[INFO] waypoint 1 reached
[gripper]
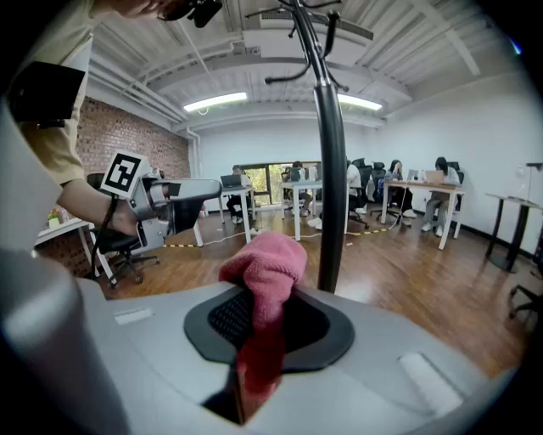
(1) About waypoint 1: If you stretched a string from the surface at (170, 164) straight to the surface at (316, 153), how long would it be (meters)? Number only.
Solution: 3.76
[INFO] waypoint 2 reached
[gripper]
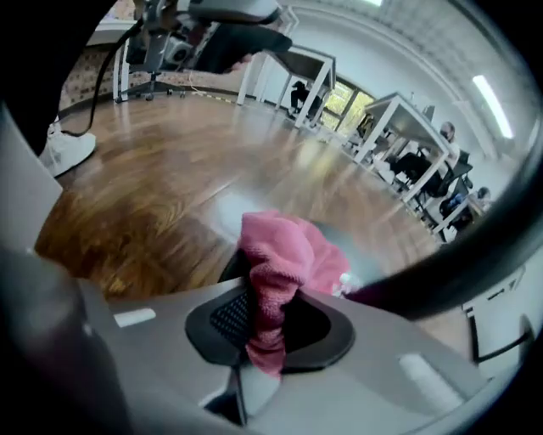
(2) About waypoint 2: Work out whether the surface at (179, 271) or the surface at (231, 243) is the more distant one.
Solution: surface at (231, 243)
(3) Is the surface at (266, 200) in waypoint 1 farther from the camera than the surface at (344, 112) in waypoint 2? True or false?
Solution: true
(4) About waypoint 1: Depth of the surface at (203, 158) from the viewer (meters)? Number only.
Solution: 3.22
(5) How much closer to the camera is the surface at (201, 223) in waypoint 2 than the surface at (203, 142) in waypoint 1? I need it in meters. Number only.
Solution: 2.94
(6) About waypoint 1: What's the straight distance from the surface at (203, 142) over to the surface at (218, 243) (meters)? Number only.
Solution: 3.06
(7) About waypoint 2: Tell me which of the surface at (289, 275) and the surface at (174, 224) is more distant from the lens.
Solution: surface at (174, 224)
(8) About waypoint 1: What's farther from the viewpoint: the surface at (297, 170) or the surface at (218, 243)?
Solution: surface at (297, 170)
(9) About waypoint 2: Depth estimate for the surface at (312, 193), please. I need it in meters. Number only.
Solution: 0.31
